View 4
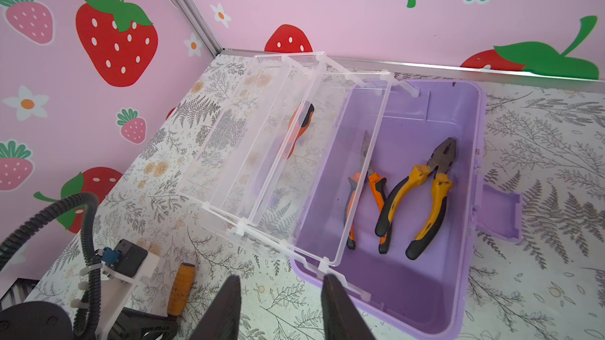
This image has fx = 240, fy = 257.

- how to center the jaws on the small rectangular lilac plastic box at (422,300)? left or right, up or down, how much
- right 15.5 cm, down 15.9 cm
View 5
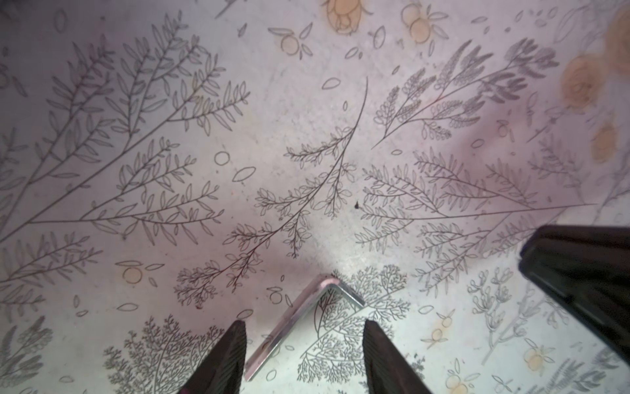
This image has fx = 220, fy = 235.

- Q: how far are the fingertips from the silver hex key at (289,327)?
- 2.1 cm
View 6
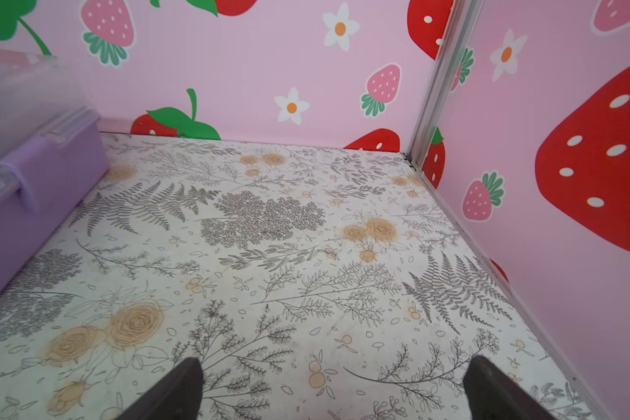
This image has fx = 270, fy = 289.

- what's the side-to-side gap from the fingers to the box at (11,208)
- left 26.8 cm
